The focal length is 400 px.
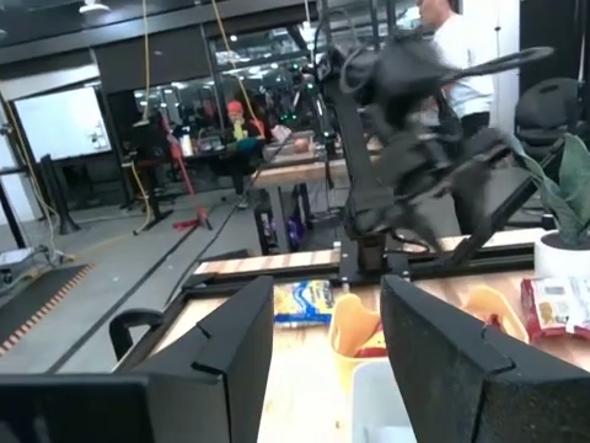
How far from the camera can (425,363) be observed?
0.077 m

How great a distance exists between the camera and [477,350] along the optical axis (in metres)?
0.065

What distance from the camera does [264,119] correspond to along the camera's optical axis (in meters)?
4.726

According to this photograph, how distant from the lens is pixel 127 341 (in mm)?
702

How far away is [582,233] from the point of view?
617 millimetres

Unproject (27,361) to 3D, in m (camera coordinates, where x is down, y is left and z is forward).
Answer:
(0.867, 1.662, 2.413)

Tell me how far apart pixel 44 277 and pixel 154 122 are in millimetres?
2098

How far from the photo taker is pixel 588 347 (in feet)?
1.652

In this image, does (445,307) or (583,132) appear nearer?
(445,307)

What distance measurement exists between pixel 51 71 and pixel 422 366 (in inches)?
230.58

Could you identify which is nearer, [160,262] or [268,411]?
[268,411]

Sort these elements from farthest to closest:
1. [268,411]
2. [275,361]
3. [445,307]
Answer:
[275,361]
[268,411]
[445,307]

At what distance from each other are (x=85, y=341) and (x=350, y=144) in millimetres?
2544

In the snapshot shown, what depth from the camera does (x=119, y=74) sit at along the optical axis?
185.92 inches

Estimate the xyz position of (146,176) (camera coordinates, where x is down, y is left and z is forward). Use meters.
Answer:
(-0.553, 1.827, 4.874)

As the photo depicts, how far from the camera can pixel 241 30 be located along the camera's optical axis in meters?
4.587

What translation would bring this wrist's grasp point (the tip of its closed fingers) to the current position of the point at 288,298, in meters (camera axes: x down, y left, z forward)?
(0.108, 0.020, 0.554)

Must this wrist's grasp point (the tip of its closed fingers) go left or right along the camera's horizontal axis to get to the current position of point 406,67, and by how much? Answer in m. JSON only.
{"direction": "right", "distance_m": 0.108}

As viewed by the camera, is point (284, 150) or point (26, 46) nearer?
point (284, 150)

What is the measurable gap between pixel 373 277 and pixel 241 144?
401.3cm

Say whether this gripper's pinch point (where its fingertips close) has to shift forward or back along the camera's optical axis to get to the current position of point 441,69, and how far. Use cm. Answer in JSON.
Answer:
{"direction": "forward", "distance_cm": 29.5}

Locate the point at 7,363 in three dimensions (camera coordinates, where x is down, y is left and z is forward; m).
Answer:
(0.891, 1.801, 2.431)

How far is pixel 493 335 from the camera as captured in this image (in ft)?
0.232

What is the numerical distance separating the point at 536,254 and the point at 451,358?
0.690 metres

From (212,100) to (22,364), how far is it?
11.045 feet

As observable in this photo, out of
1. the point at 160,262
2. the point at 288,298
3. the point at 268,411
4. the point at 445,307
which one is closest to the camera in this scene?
the point at 445,307

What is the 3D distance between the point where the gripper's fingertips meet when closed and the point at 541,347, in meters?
0.535
